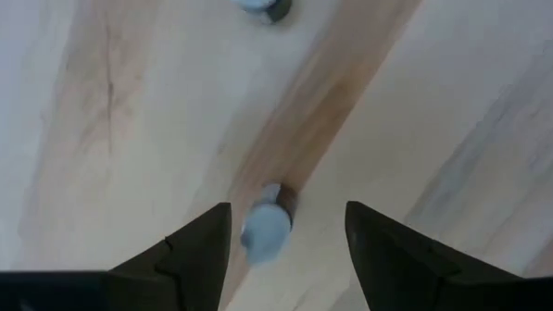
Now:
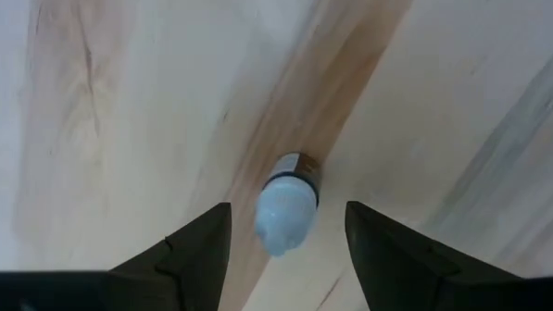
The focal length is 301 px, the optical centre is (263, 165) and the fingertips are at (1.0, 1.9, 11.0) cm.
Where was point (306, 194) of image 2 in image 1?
[283, 219]
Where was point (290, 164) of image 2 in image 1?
[272, 192]
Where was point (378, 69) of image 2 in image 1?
[347, 122]
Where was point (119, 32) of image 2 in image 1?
[139, 73]
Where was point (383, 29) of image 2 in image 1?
[353, 90]
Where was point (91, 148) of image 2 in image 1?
[102, 163]
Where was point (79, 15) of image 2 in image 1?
[107, 58]
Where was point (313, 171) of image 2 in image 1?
[291, 200]
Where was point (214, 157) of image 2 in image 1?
[210, 179]
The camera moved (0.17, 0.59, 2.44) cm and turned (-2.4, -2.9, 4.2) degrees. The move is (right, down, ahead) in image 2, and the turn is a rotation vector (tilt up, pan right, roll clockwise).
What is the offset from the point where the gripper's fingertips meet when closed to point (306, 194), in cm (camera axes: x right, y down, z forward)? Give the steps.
Same point in image 1: (283, 219)
Lens distortion: small
With the camera's turn undone = (283, 219) rotated by (2.4, 2.9, -4.2) degrees = (302, 204)
Parallax in y = 204 − 194 = 10 px
Pixels from centre = 204 − 165 = 39 px
Depth = (focal length × move down − pixels from centre × move ahead) / parallax = (301 × 0.59 − 39 × 2.44) / 10 = (177.59 − 95.16) / 10 = 82.43 / 10 = 8.2 cm
Right of the camera = (x − centre x) × depth / focal length = (306 − 263) × 8.2 / 301 = 1.2 cm
Down from the camera = (y − centre y) × depth / focal length = (194 − 165) × 8.2 / 301 = 0.8 cm
From the fingertips = (right, down, depth) − fingertips = (1.2, 0.8, 8.2) − (1.0, 1.9, 11.0) = (0.2, -1.1, -2.8) cm
If I closed now, would that point be between the fingertips? no
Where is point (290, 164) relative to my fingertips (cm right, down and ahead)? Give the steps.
Same point in image 1: (272, 192)
Lens distortion: small
With the camera's turn undone = (272, 192) rotated by (2.4, 2.9, -4.2) degrees = (289, 178)
Parallax in y = 178 − 164 = 14 px
Pixels from centre = 178 − 165 = 13 px
Depth = (focal length × move down − pixels from centre × move ahead) / parallax = (301 × 0.59 − 13 × 2.44) / 14 = (177.59 − 31.72) / 14 = 145.87 / 14 = 10.4 cm
Right of the camera = (x − centre x) × depth / focal length = (290 − 263) × 10.4 / 301 = 0.9 cm
Down from the camera = (y − centre y) × depth / focal length = (164 − 165) × 10.4 / 301 = 0.0 cm
From the fingertips = (right, down, depth) − fingertips = (0.9, 0.0, 10.4) − (1.0, 1.9, 11.0) = (-0.1, -1.9, -0.6) cm
If I closed now, would that point be between the fingertips? no
